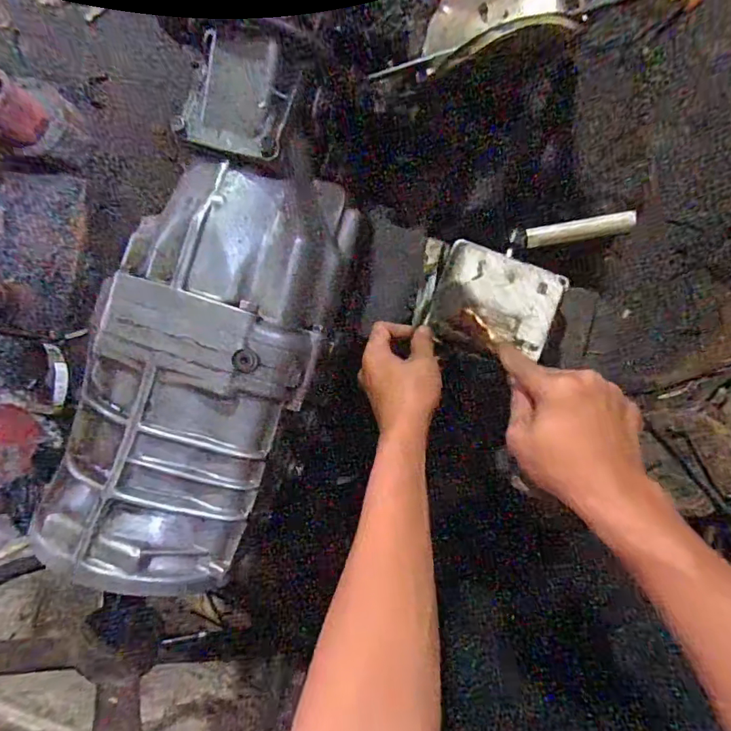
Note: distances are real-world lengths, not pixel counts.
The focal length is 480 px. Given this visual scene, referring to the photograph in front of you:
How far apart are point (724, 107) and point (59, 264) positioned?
5.316 feet

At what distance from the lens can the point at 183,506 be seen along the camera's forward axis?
409mm

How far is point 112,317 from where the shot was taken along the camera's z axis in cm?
40.2

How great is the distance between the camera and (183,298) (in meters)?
0.387

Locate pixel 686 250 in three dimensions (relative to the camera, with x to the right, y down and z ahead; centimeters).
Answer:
(69.3, -24.9, 104.4)

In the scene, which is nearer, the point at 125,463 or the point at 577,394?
the point at 577,394

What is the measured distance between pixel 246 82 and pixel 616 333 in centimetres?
97.1

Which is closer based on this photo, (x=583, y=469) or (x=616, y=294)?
(x=583, y=469)

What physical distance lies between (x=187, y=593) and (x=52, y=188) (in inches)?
46.75

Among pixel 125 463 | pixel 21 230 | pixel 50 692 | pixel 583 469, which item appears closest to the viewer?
pixel 583 469

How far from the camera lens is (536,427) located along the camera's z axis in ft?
1.134

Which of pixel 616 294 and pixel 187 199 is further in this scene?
pixel 616 294

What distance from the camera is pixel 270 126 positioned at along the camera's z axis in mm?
395

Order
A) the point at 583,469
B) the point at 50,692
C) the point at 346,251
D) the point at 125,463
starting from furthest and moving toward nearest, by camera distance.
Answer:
the point at 50,692 → the point at 346,251 → the point at 125,463 → the point at 583,469

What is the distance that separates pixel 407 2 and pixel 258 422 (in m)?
0.403

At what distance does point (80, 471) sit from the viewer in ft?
1.348

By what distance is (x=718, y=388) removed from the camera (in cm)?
101.7

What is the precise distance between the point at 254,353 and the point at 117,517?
0.561 ft

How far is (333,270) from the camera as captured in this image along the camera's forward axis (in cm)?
45.6

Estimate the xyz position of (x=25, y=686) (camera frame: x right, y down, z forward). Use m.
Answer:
(-0.606, 0.571, 0.860)

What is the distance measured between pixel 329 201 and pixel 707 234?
962mm

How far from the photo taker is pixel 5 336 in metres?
1.232

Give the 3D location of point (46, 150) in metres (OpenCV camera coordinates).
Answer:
(-0.768, -0.518, 1.163)
